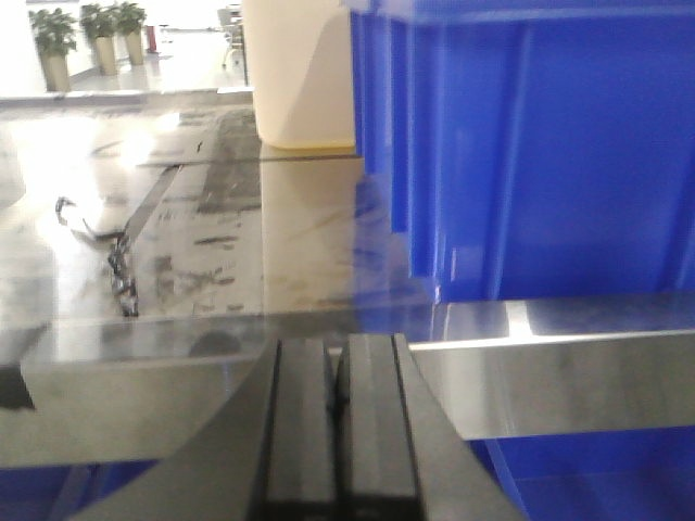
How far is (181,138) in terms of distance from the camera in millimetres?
664

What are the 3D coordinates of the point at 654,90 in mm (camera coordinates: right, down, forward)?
(147, -68, 247)

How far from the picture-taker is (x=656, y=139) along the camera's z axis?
0.844 ft

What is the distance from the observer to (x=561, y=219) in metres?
0.272

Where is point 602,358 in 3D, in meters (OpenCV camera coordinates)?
(0.125, 0.056, 0.251)

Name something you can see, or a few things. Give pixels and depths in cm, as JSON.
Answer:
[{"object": "blue plastic wall", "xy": [544, 152], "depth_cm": 25.6}]

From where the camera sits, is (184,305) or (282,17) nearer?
(184,305)

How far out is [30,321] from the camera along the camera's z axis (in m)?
0.301

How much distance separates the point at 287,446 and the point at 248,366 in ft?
0.525

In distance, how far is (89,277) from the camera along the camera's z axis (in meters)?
0.346

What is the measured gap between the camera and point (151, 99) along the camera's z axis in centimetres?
89.8

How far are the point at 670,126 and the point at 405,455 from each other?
0.247 meters

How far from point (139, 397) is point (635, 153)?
0.257 meters

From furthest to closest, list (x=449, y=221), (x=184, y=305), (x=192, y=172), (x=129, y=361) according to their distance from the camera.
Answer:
(x=192, y=172), (x=184, y=305), (x=449, y=221), (x=129, y=361)

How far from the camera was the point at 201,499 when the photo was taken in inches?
2.60

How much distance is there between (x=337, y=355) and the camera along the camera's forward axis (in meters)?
0.236

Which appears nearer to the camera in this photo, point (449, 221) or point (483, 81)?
point (483, 81)

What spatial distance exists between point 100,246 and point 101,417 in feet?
0.584
